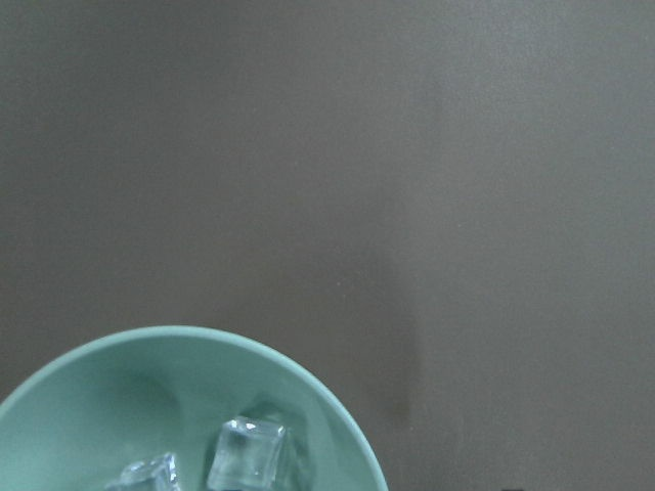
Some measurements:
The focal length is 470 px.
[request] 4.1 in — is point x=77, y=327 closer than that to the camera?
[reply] Nope
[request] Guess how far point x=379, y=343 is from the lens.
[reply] Around 7.9 in
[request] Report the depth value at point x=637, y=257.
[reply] Around 8.1 in
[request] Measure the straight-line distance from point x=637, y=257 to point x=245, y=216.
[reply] Around 6.8 in
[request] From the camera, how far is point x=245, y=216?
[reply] Around 8.1 in
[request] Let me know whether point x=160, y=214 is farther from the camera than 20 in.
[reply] Nope
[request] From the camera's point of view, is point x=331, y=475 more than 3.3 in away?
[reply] Yep
